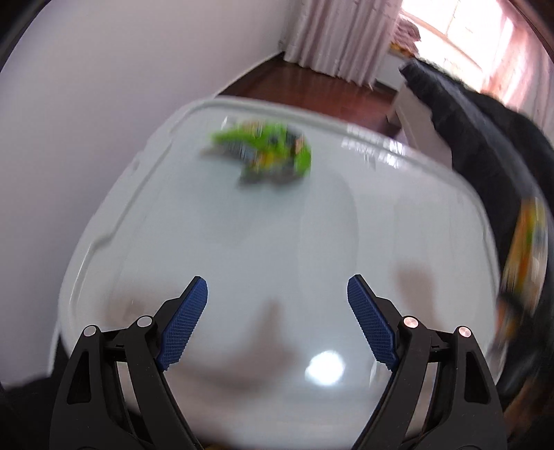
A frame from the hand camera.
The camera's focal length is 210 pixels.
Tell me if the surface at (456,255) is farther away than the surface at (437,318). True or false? true
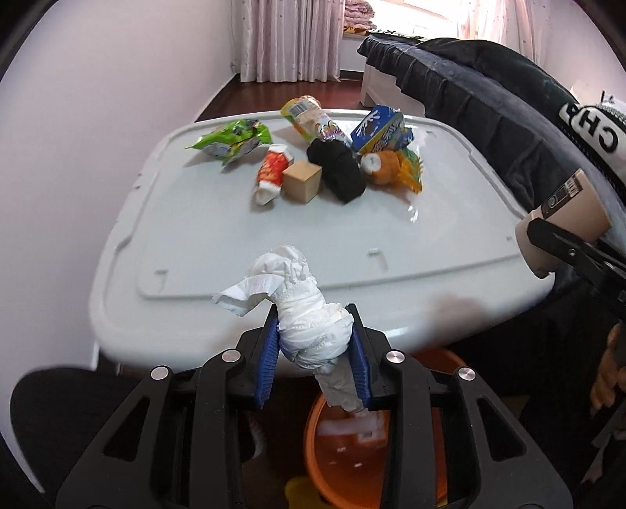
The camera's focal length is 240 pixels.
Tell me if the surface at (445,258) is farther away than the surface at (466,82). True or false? false
